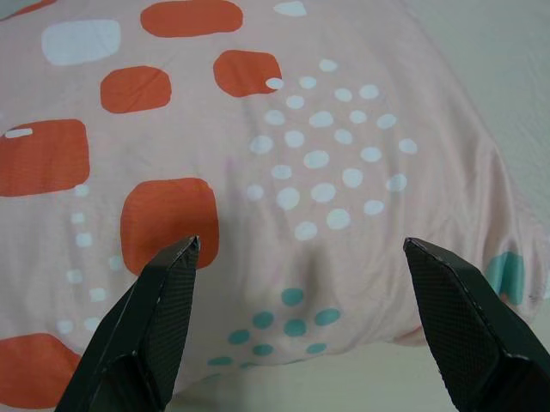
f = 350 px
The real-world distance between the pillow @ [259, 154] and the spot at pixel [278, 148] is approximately 1.3 centimeters.
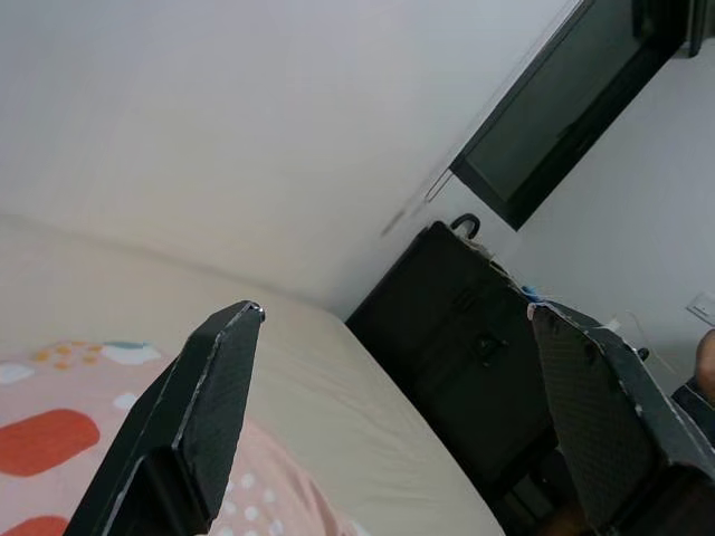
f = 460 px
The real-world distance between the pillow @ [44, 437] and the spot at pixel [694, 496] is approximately 37.0 centimeters.
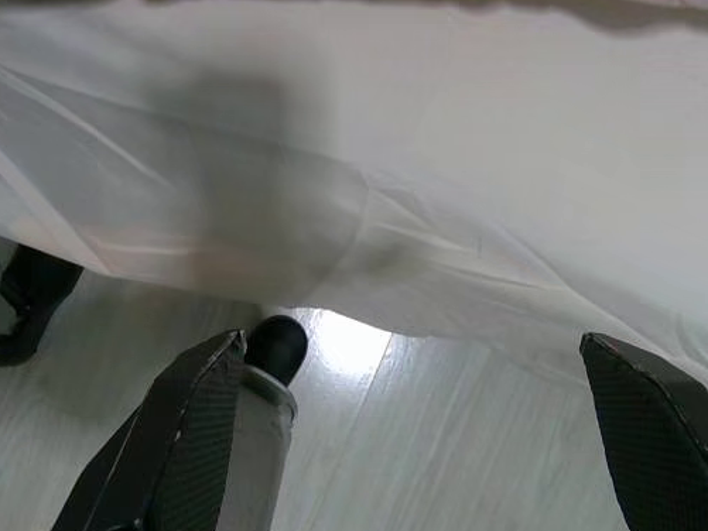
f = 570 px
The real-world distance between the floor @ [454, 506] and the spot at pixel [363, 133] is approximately 80.2 centimeters.
